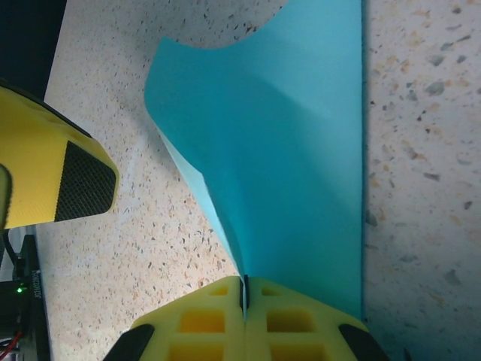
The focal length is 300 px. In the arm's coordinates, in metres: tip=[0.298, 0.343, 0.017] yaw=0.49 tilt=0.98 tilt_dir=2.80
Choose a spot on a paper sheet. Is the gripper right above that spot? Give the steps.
Paper sheet: at (285, 151)
Where the gripper would land: (265, 289)
Offset right in the picture ≈ 0.013 m
Offset up in the picture ≈ 0.045 m
Picture right, in the arm's axes = (cos(yaw), sin(yaw)) = (cos(0.49), sin(0.49)) = (0.882, 0.471)
Picture up, in the arm's axes = (-sin(yaw), cos(yaw)) = (-0.471, 0.882)
Move = offset right × picture right + offset up × picture up = 0.013 × (0.882, 0.471) + 0.045 × (-0.471, 0.882) = (-0.010, 0.046) m
New position = tip + move = (0.298, 0.343) + (-0.010, 0.046) = (0.288, 0.389) m
Length of the move = √((-0.010)² + 0.046²) = 0.047 m
Lined up (within 0.02 m)? 0.047 ≥ 0.02, so no
